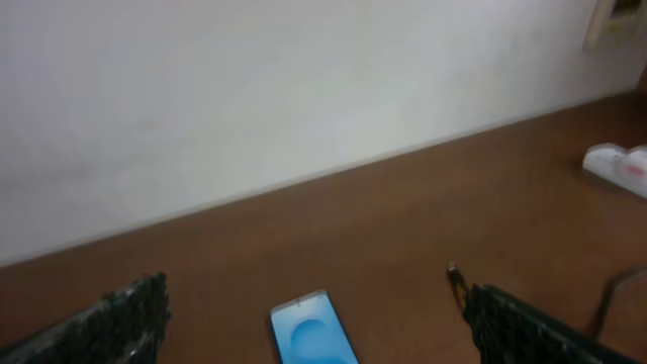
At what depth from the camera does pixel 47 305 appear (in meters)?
0.45

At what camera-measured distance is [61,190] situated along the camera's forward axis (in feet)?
1.62

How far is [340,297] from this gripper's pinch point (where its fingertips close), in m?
0.33

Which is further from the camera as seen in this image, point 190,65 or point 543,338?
point 190,65

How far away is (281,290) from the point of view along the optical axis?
0.42 m

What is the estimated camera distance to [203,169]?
0.55 metres

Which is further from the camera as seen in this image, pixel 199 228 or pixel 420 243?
pixel 199 228

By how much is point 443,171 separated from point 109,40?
55.2 centimetres

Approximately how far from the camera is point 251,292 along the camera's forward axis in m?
0.43

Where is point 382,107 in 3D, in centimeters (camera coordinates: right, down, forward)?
(10.6, -13.6, 59.8)

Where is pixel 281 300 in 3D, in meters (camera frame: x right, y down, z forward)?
(-0.054, 0.149, 0.413)

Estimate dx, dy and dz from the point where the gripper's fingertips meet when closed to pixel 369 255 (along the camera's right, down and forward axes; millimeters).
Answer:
(64, 68, 364)

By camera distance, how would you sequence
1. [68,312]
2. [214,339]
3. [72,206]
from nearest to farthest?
[214,339] → [68,312] → [72,206]

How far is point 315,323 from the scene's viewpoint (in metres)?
0.37

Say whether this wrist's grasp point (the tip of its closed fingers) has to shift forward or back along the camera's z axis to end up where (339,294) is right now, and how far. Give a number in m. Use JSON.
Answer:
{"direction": "forward", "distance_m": 0.316}

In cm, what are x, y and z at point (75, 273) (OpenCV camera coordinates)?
(-37.6, 13.7, 49.0)

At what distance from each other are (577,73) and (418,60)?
0.41 meters

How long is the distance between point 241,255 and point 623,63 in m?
0.92

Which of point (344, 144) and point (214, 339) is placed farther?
point (344, 144)

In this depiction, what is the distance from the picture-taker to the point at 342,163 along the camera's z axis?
634 millimetres

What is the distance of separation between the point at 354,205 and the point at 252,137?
8.08 inches

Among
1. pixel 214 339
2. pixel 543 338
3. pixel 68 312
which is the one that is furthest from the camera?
pixel 68 312

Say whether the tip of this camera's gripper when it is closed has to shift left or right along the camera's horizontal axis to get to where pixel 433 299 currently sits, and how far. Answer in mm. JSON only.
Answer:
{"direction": "right", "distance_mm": 131}

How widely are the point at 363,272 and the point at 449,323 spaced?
11.9cm

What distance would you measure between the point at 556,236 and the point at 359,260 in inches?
10.76

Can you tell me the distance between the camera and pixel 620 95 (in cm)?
78.4

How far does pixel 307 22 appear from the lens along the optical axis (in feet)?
1.58
